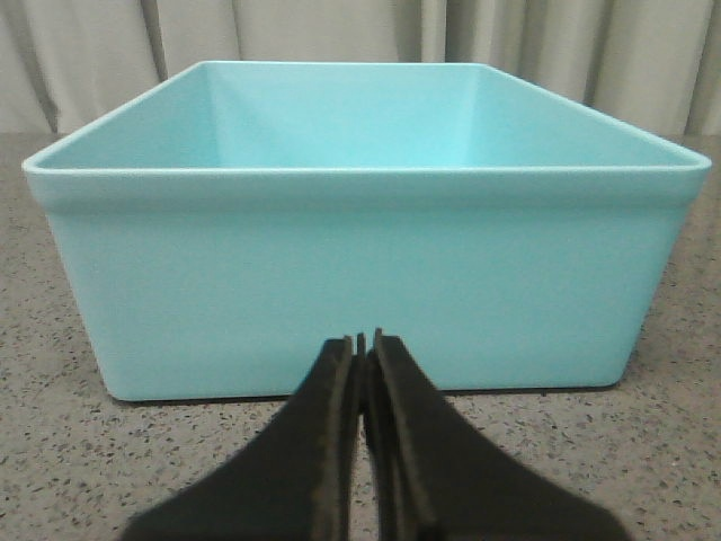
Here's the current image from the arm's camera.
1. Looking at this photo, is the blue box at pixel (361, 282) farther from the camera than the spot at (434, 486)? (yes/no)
yes
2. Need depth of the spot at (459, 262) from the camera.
20 cm from the camera.
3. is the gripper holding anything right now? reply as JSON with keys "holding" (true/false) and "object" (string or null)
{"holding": false, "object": null}
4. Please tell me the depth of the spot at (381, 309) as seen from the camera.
Looks like 21 cm.
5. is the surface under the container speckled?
yes, it's speckled
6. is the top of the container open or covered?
open, no lid
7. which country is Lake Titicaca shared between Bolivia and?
Lake Titicaca is shared between Bolivia and Peru.
